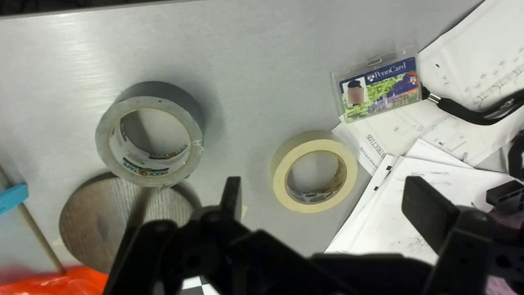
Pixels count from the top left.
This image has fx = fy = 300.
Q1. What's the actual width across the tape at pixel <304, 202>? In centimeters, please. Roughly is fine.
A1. The tape at pixel <304, 202>: about 11 centimeters.

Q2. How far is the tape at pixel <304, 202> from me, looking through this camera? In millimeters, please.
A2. About 397 millimeters from the camera.

